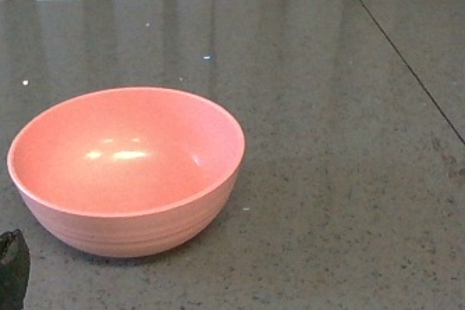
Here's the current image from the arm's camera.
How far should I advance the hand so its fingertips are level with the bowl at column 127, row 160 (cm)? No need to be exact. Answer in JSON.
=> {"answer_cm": 24}
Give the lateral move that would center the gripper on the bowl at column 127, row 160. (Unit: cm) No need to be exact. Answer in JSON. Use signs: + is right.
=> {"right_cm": -5}
